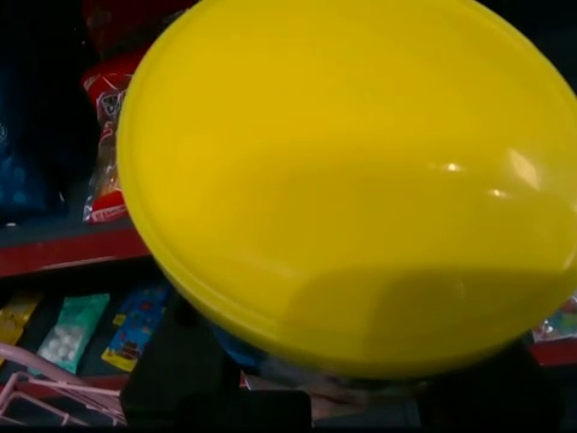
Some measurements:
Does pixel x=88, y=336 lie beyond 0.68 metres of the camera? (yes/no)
yes
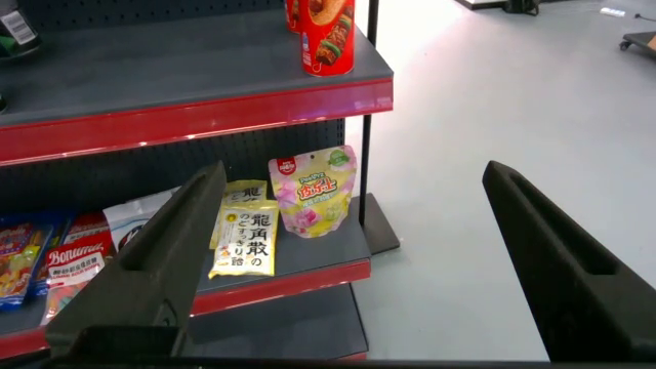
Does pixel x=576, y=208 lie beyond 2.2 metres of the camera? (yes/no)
no
